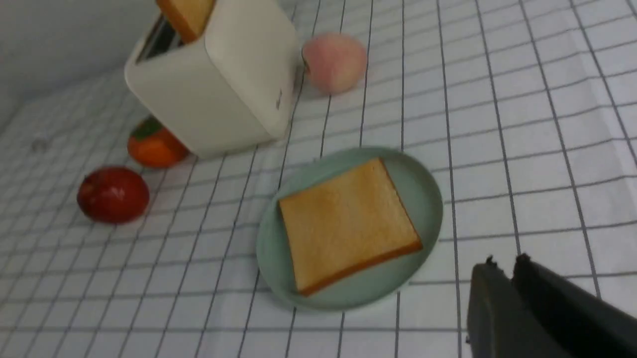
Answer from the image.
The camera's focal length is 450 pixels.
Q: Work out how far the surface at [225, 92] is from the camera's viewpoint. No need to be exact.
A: about 47cm
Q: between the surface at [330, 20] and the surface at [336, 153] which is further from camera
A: the surface at [330, 20]
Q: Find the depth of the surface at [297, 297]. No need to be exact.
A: about 41cm
